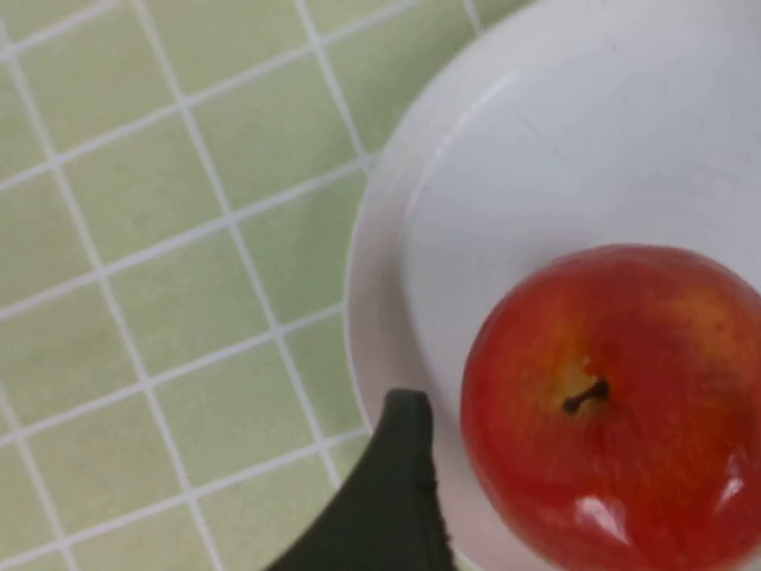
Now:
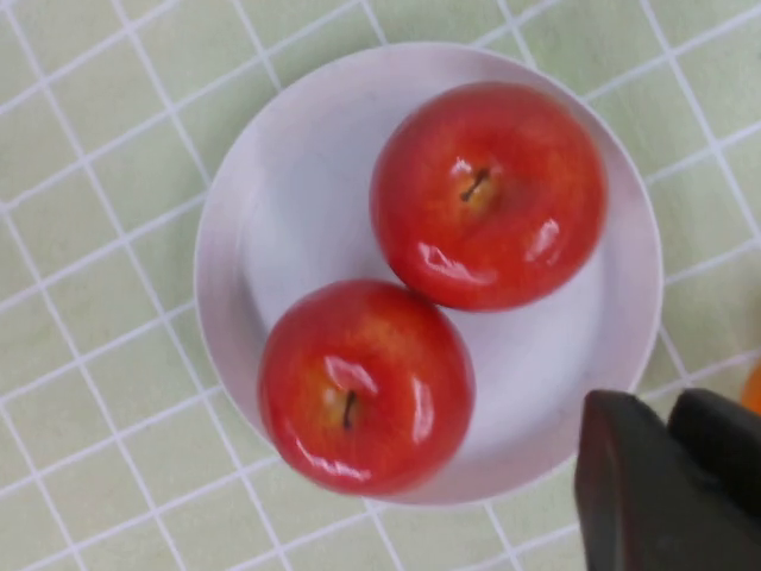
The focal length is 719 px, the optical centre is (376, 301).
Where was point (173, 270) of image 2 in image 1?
[296, 267]
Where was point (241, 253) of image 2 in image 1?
[404, 250]
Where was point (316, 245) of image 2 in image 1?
[513, 246]
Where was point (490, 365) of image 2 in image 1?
hidden
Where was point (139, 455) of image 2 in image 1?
[220, 523]
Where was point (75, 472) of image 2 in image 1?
[122, 543]
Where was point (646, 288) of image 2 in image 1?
out of view
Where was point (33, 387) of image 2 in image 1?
[73, 416]
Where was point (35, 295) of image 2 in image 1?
[90, 286]
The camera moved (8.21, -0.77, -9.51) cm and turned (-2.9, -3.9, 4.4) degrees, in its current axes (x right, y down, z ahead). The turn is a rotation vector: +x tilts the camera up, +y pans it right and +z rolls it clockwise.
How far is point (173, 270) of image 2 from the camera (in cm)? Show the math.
In image 1: (296, 267)
Lens distortion: small
Without the rotation = (296, 267) rotated by (2.9, 3.9, -4.4) degrees = (341, 235)
Parallax in x = 341 - 173 = 168 px
Pixels from centre = 341 - 376 = -35 px
Depth = (focal length * move right - pixels from centre * move ahead) / parallax = (719 * 8.21 - (-35) * (-9.51)) / 168 = (5902.99 - 332.85) / 168 = 5570.14 / 168 = 33.2 cm
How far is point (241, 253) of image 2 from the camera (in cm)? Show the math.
In image 1: (404, 250)
Lens distortion: small
Without the rotation = (404, 250) rotated by (2.9, 3.9, -4.4) degrees = (448, 209)
Parallax in x = 448 - 241 = 207 px
Pixels from centre = 448 - 376 = 72 px
Depth = (focal length * move right - pixels from centre * move ahead) / parallax = (719 * 8.21 - 72 * (-9.51)) / 207 = (5902.99 - (-684.72)) / 207 = 6587.71 / 207 = 31.8 cm
